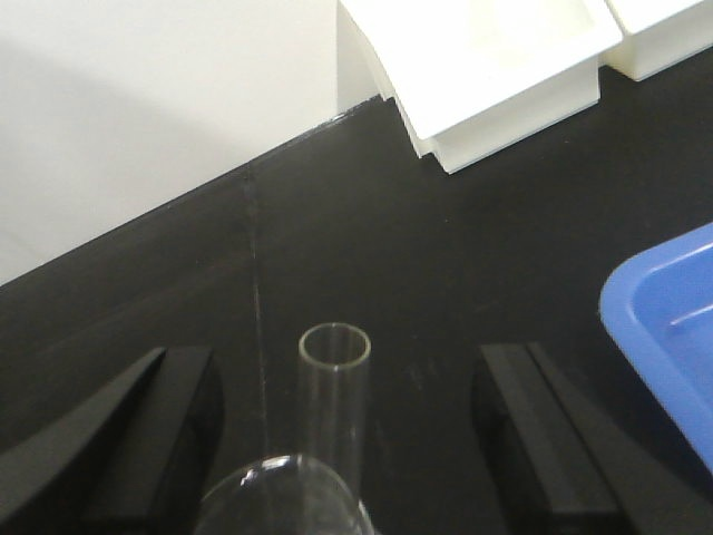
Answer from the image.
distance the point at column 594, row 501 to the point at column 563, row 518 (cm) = 0.5
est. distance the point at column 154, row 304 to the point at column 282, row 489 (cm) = 33.9
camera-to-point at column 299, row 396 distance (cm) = 34.0
